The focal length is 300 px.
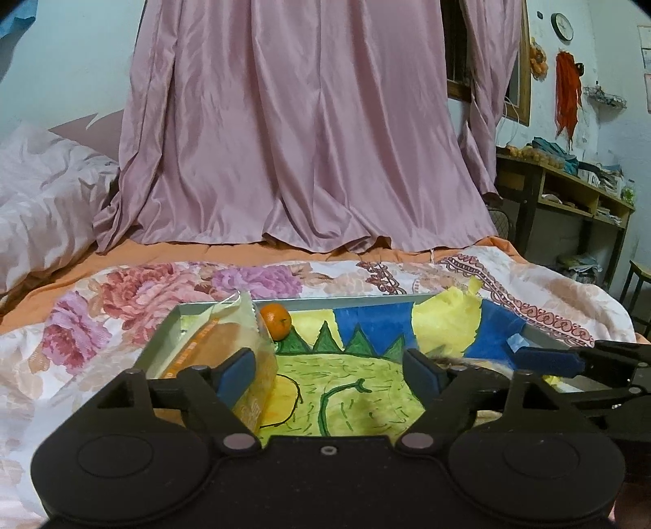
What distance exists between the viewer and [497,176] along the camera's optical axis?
1.075 meters

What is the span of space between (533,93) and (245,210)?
1.566 meters

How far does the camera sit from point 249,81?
689 mm

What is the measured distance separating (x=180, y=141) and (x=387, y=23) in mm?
735

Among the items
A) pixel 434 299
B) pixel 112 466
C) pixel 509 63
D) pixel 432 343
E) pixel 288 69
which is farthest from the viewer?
pixel 509 63

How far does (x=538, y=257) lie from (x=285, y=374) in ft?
6.036

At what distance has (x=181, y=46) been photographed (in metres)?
0.599

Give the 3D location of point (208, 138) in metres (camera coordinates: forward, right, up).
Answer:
(0.709, -0.326, 0.384)

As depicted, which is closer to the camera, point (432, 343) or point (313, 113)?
point (432, 343)

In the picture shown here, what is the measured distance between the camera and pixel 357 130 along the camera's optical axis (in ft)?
2.542

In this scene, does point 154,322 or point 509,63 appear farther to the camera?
point 509,63

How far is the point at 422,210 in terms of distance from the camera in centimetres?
82.7

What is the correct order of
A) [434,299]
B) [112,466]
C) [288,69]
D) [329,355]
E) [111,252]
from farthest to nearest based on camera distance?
[288,69], [111,252], [434,299], [329,355], [112,466]

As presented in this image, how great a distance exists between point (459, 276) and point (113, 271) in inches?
21.04

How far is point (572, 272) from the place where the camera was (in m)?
1.438

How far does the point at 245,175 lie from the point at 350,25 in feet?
1.863

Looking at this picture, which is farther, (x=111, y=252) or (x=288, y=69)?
(x=288, y=69)

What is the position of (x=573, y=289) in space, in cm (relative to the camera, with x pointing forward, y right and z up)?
(35.5, 37.4, -1.2)

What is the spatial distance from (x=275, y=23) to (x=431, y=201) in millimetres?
694

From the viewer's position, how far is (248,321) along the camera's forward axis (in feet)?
0.650

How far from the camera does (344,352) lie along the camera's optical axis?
28.9 cm

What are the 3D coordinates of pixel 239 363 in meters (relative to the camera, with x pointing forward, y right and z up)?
(0.123, -0.038, -0.035)

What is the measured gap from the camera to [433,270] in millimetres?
492
